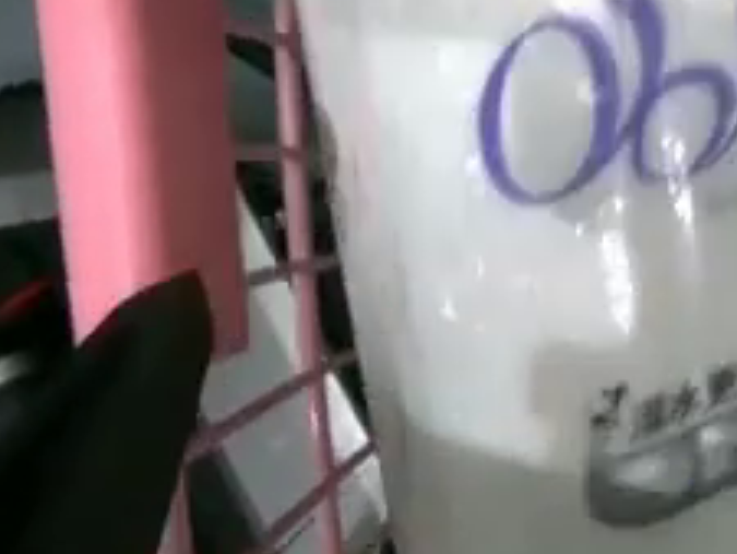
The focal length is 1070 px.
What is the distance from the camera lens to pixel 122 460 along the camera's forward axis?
0.341 feet

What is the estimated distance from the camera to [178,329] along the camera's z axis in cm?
12.2

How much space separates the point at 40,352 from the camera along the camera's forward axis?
2.368ft

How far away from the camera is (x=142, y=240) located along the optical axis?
13.8 cm

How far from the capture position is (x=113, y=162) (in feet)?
0.458

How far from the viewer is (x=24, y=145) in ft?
2.258

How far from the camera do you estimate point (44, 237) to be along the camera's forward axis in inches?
27.48

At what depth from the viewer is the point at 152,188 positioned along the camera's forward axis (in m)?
0.140

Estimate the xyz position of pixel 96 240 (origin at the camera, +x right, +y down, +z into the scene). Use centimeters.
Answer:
(-3.3, -0.4, 13.9)
